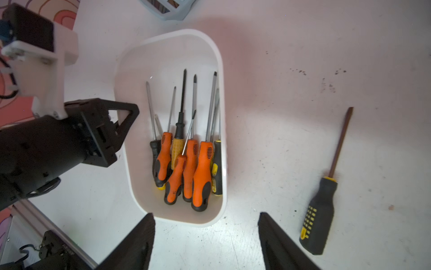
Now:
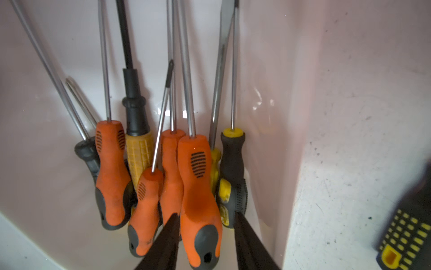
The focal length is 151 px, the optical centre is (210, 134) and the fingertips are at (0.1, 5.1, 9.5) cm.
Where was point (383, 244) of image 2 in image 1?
[302, 227]
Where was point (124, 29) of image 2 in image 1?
[182, 97]
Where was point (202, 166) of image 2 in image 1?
[210, 154]
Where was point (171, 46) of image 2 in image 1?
[193, 105]
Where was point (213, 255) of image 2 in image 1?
[206, 201]
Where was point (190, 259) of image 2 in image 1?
[195, 202]
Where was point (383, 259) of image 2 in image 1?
[300, 236]
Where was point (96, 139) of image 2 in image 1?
[162, 138]
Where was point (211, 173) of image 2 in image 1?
[211, 159]
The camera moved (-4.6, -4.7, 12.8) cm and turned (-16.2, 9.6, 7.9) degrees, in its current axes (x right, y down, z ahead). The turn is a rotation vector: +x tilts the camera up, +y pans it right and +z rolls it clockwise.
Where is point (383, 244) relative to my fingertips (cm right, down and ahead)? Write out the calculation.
Same point in image 1: (302, 227)
Lens distortion: small
With the camera's turn undone = (302, 227) rotated by (16.2, -9.6, -7.9) degrees = (270, 162)
Disparity in x = 270 − 383 = -113 px
Pixels from centre = 270 − 210 = 60 px
Depth = (focal length × move right − pixels from centre × move ahead) ÷ disparity = (151 × (-4.6) − 60 × 12.8) ÷ (-113) = (-694.6 − 768) ÷ (-113) = -1462.6 ÷ (-113) = 12.9 cm
Right of the camera ≈ 14.9 cm
Down from the camera ≈ 8.7 cm
Offset = (right, down, depth) − fingertips = (14.9, 8.7, 12.9) − (0.1, 5.1, 9.5) = (14.8, 3.6, 3.4) cm
Would closing now pinch that exact spot? no
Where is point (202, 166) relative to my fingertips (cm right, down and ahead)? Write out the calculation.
Same point in image 1: (210, 154)
Lens distortion: small, but non-square pixels can throw off triangulation
Depth ≈ 10.6 cm
Right of the camera ≈ -0.5 cm
Down from the camera ≈ 2.1 cm
Offset = (right, down, depth) − fingertips = (-0.5, 2.1, 10.6) − (0.1, 5.1, 9.5) = (-0.6, -3.0, 1.1) cm
Would closing now pinch that exact spot? no
